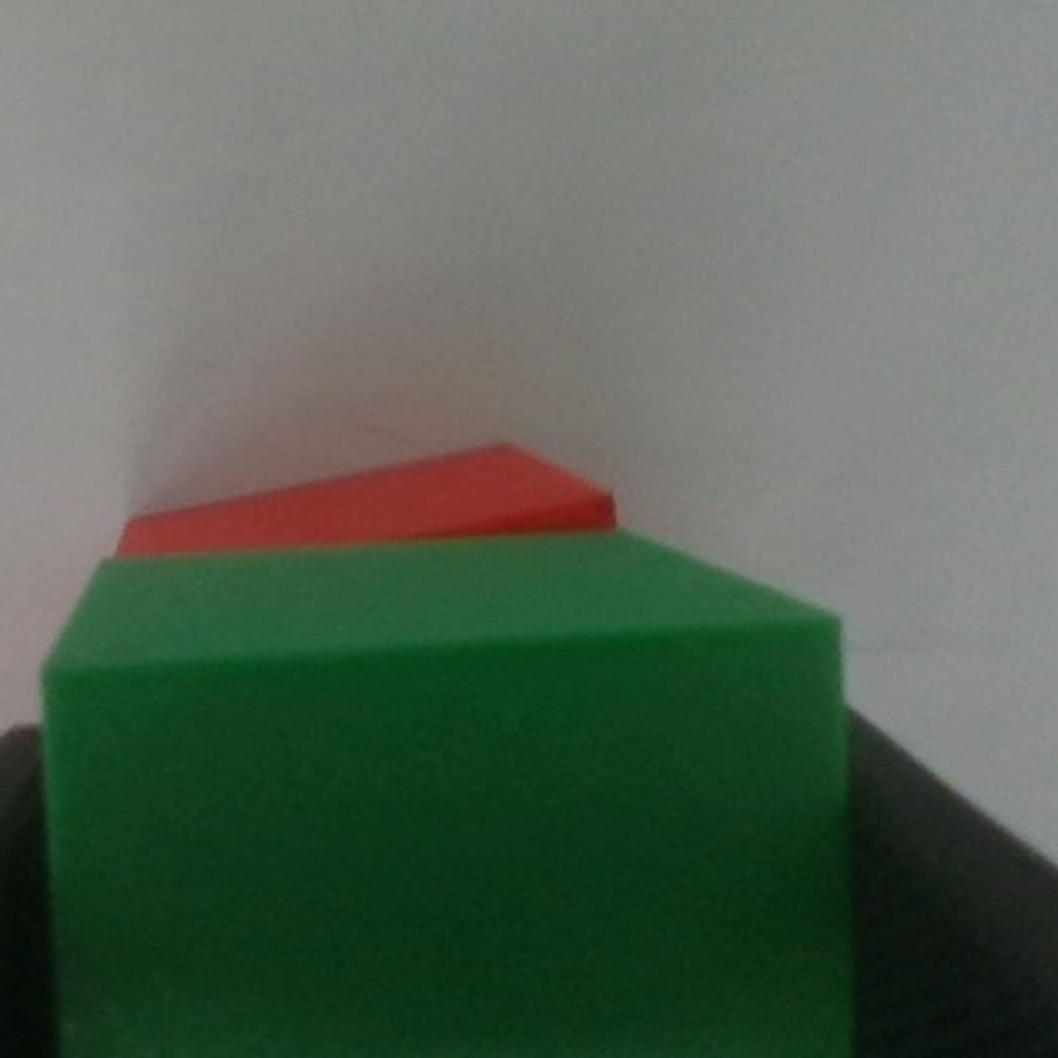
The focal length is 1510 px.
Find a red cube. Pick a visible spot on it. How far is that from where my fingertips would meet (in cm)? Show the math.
Where the fingertips would meet: at (444, 851), depth ~ 11.9 cm
Red cube: at (380, 500), depth ~ 18.3 cm
Forward = object depth - fingertip depth = 18.3 - 11.9 = 6.4 cm
Right of the fingertips ~ -0.6 cm
Down from the fingertips ~ -2.6 cm
Total distance = sqrt(forward**2 + right**2 + down**2) = sqrt(6.4**2 + (-0.6)**2 + (-2.6)**2) = 6.9 cm
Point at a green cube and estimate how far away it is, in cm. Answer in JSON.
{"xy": [446, 825], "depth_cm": 9.4}
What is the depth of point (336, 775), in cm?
9.4
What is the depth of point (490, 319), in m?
0.189
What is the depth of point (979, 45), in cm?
19.6
